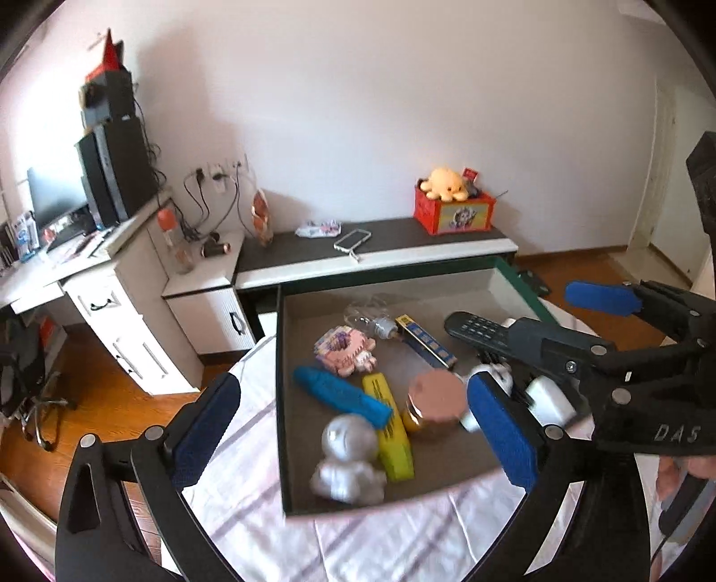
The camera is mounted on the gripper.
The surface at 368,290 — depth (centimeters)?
31.4
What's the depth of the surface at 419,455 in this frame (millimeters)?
192
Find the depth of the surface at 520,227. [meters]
1.425
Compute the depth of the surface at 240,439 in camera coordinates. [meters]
0.208
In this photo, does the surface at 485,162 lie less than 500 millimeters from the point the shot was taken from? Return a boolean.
false
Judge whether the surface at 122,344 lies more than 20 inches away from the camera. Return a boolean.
true
